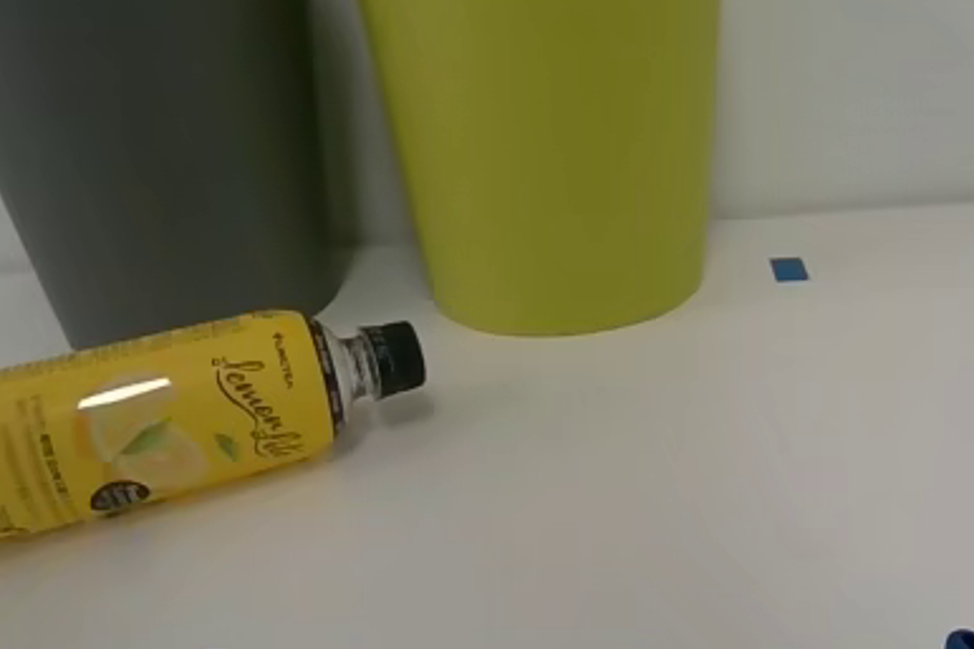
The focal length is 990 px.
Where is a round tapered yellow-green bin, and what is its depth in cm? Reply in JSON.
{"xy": [546, 64], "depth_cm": 44.2}
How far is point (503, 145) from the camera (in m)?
0.465
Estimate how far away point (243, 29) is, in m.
0.471
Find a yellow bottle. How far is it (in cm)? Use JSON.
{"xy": [89, 435], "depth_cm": 35.9}
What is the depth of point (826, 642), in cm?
29.9
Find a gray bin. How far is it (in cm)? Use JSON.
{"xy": [152, 97], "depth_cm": 46.0}
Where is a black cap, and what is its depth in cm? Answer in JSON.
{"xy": [399, 362], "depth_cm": 42.0}
